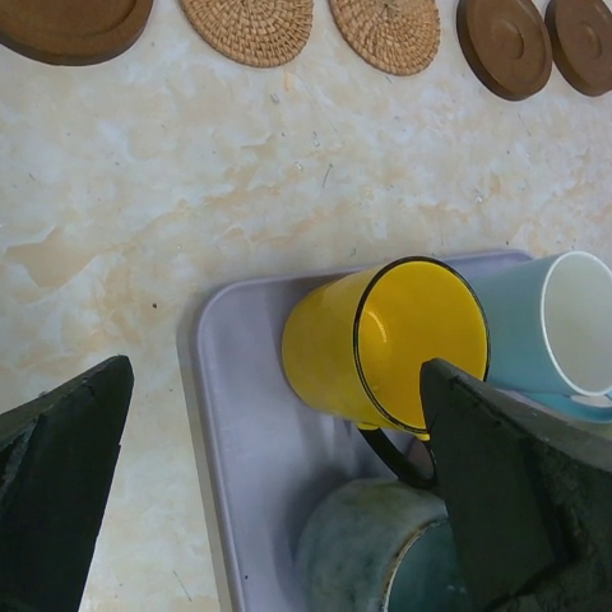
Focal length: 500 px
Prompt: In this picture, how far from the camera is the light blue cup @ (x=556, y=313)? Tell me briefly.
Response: The z-distance from the camera to the light blue cup @ (x=556, y=313) is 32.0 centimetres.

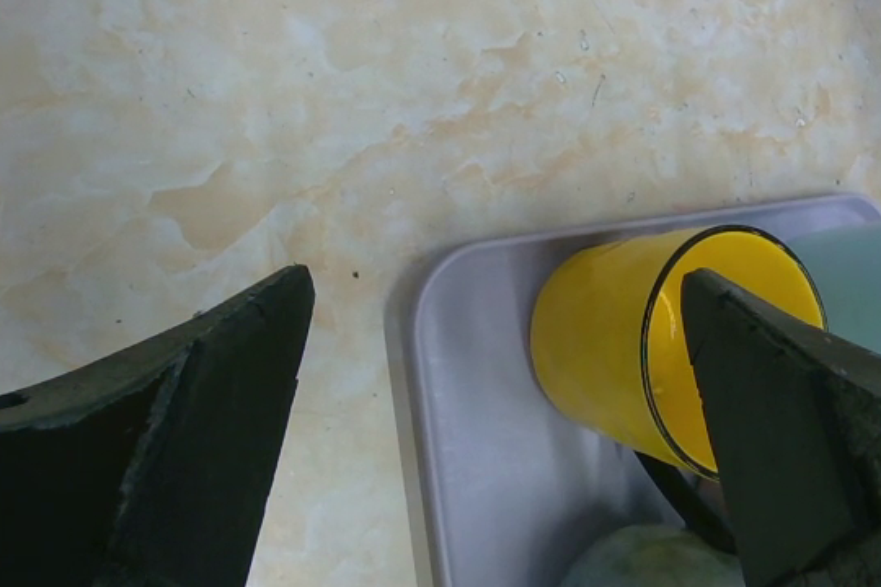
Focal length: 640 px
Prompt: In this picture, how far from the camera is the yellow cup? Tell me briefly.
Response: The z-distance from the camera to the yellow cup is 21.8 centimetres.

